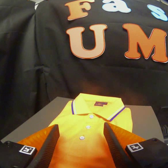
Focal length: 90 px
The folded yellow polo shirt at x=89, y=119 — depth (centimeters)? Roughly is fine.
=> 26 cm
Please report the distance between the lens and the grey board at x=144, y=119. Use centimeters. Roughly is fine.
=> 24 cm
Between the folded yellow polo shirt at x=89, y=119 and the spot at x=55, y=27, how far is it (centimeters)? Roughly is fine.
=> 82 cm
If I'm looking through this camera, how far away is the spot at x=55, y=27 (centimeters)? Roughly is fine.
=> 64 cm
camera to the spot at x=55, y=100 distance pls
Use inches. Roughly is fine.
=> 17 in
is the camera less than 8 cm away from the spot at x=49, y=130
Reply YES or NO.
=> NO
